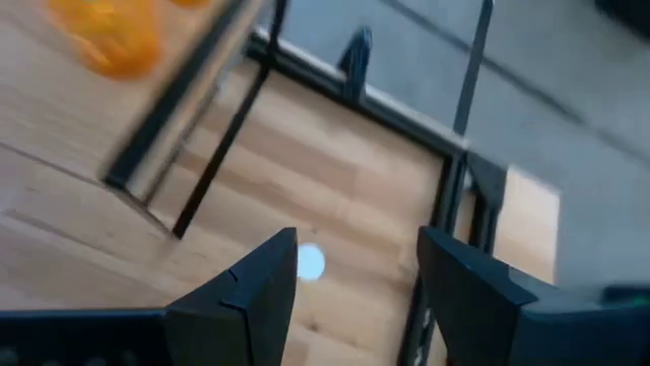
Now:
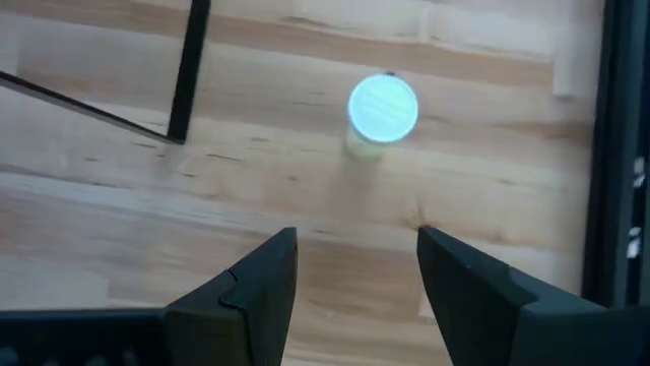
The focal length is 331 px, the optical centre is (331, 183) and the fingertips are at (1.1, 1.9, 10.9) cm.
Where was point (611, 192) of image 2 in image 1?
[414, 327]
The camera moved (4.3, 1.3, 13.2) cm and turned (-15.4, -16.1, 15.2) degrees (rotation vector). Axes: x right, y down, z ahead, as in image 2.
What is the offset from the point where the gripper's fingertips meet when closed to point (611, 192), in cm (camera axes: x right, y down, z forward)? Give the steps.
Match in image 1: (414, 327)
Lens distortion: small
With the camera's turn undone = (414, 327) rotated by (15.4, 16.1, -15.2) degrees = (539, 202)
Shift in x = 539 - 611 = -72 px
Pixels from centre = 539 - 331 = 208 px
Depth = (focal length * move right - pixels from centre * move ahead) / shift = (331 * 4.3 - 208 * 13.2) / (-72) = (1423.3 - 2745.6) / (-72) = -1322.3 / (-72) = 18.4 cm
Right of the camera ≈ 15.8 cm
Down from the camera ≈ 0.5 cm
From the fingertips = (right, down, depth) - fingertips = (15.8, 0.5, 18.4) - (1.1, 1.9, 10.9) = (14.7, -1.4, 7.5) cm
Between the fingers? no
